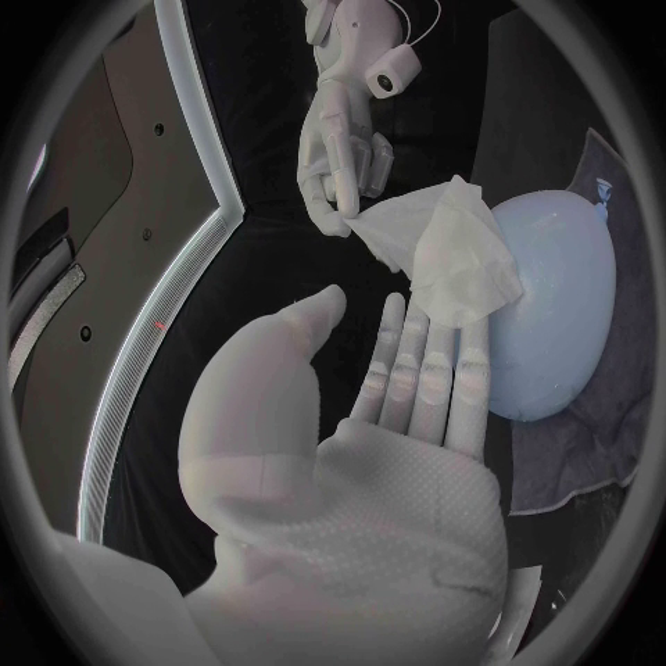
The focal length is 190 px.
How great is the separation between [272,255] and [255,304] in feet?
1.025

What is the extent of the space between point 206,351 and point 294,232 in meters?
0.832

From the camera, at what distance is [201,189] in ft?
3.218

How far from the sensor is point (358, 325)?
2.773 ft

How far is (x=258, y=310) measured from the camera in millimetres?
969

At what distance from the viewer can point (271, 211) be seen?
1338mm

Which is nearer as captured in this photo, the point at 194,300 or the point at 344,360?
the point at 344,360

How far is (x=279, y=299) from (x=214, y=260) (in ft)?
2.451

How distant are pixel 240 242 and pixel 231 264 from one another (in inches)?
7.69

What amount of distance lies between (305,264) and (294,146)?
0.637 metres

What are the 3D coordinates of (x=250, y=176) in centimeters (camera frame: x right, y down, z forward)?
(-64.7, -96.9, 116.4)

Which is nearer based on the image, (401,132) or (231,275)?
(401,132)

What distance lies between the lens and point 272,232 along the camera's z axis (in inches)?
49.11

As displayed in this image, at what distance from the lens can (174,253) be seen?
95.1cm

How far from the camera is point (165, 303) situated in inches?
38.27

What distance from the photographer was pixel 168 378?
0.868 metres

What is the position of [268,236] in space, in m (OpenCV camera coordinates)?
(-0.476, -0.564, 1.232)

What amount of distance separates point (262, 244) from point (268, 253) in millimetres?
110

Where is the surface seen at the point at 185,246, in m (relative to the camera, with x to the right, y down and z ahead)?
(-1.045, -0.495, 1.013)

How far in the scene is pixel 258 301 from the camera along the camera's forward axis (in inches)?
39.15
